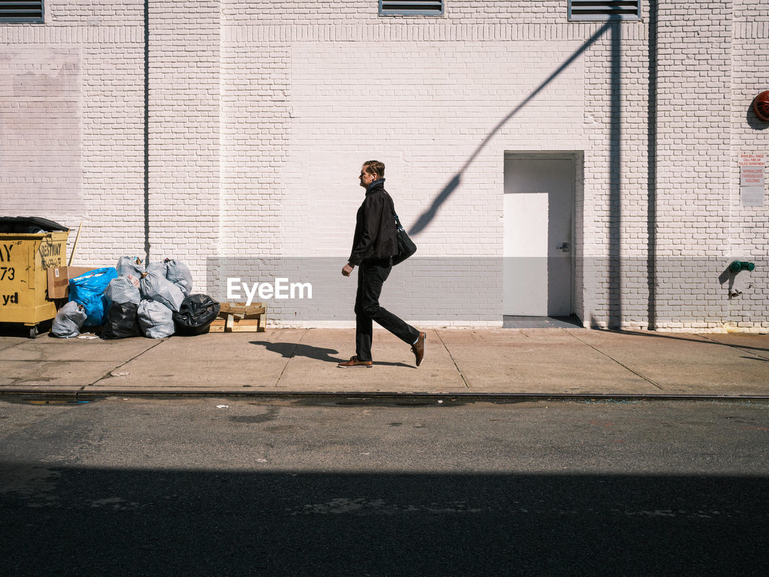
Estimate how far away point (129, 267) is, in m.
10.234
